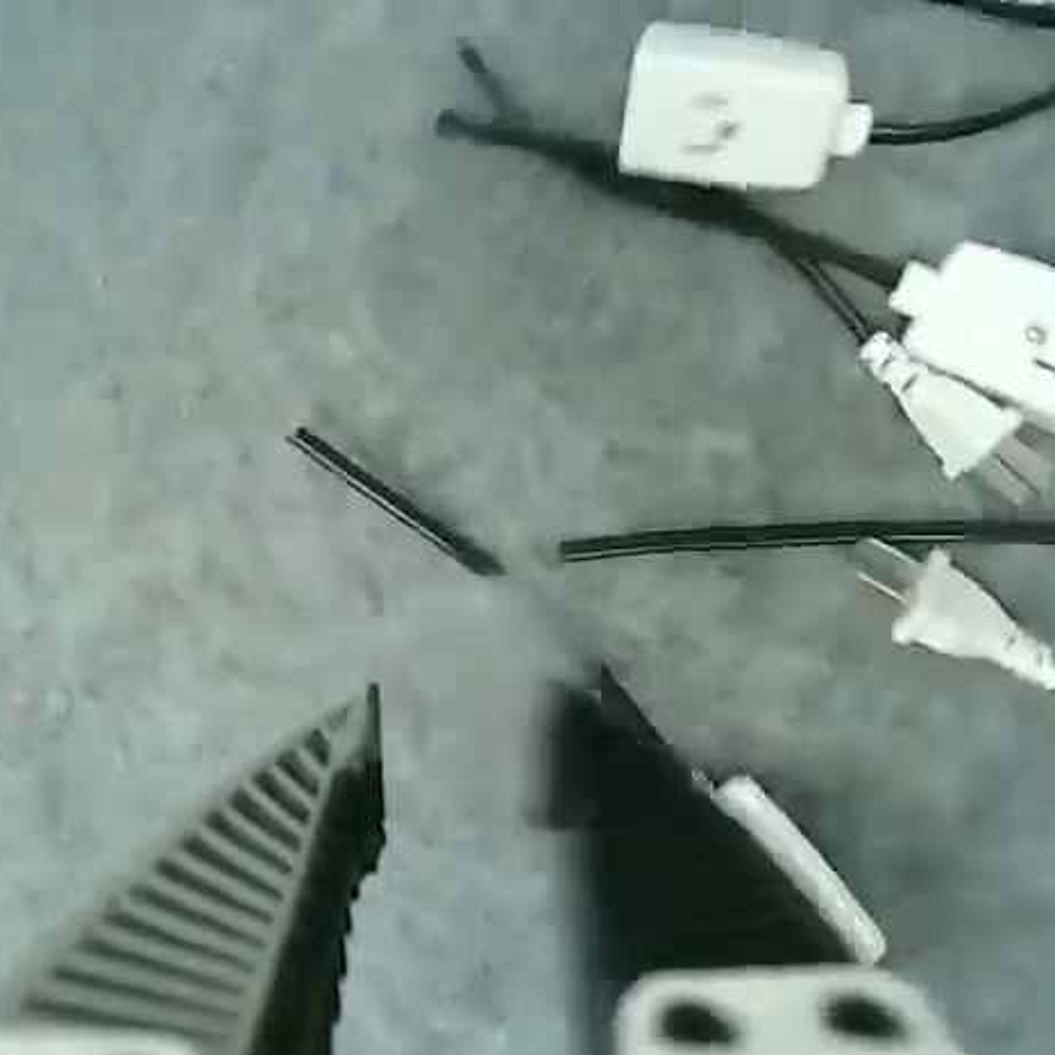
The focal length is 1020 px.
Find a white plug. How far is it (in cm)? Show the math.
Position in the image: (731, 107)
Edge pixels: (629, 93), (869, 129)
Apparent span = √((869 - 629)² + (129 - 93)²) = 243 px
True span ≈ 5.7 cm
Depth = focal length × true span / apparent span = 1020 × 5.7 / 243 = 23.9 cm
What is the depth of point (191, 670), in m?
0.274
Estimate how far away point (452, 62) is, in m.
0.269
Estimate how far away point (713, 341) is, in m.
0.258
